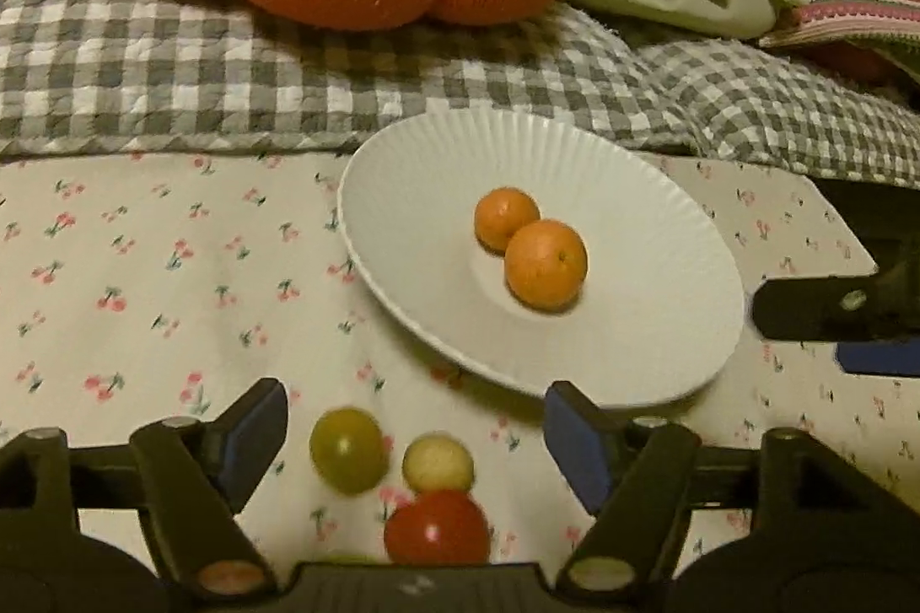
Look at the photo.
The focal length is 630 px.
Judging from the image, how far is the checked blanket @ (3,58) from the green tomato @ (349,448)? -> Looks like 30.5 cm.
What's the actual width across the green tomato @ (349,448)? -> Roughly 2.8 cm.
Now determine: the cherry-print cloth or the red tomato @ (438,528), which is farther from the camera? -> The cherry-print cloth is more distant.
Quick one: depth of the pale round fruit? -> The pale round fruit sits about 22.2 cm away.
